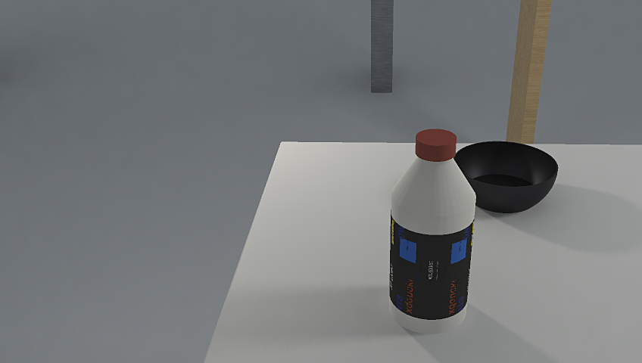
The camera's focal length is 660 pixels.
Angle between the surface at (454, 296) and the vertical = 0°
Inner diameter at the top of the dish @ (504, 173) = 10.6 centimetres
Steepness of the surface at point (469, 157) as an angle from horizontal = 76°
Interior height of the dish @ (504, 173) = 3.6 centimetres
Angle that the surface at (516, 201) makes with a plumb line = 20°
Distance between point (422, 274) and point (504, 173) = 29.4 centimetres
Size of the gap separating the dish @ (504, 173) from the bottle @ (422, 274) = 12.9 centimetres
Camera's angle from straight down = 61°
